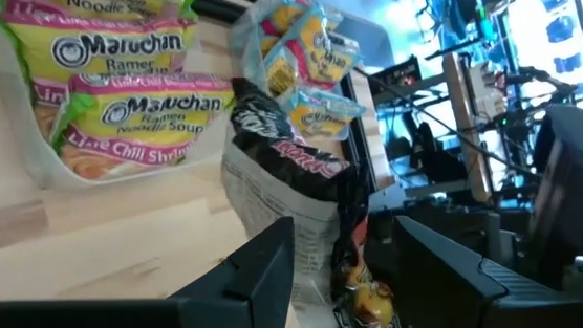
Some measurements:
<question>how much sideways and how much vertical for the gripper to target the dark Maruchan packet seen at 285,179
A: left by 0.021 m, then up by 0.005 m B: right by 0.021 m, then up by 0.005 m</question>
<answer>A: left by 0.021 m, then up by 0.005 m</answer>
